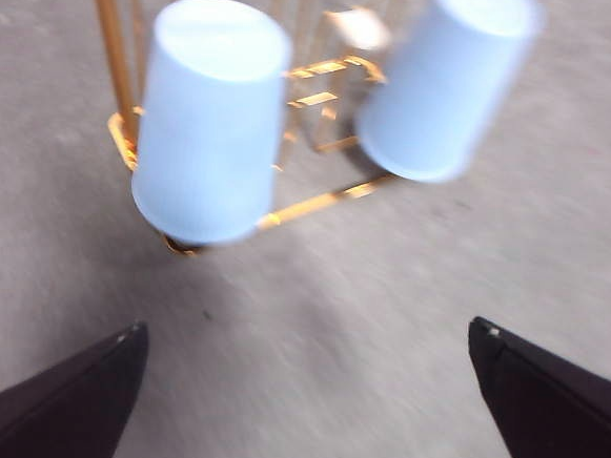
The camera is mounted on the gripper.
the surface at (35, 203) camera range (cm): 32.4
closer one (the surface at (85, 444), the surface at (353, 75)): surface at (85, 444)
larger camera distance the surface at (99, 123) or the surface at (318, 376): surface at (99, 123)
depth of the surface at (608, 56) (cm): 52.5
